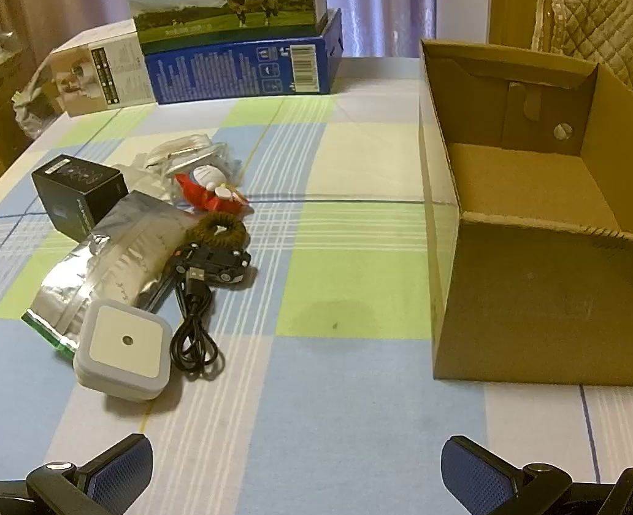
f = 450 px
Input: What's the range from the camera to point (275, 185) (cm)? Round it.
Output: ~48 centimeters
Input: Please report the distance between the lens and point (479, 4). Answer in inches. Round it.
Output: ~30 inches
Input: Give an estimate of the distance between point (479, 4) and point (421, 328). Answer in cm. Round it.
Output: ~75 centimeters
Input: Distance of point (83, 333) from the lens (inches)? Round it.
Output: ~11 inches
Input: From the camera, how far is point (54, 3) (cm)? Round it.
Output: ~146 centimeters
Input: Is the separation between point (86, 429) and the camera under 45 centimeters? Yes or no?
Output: yes
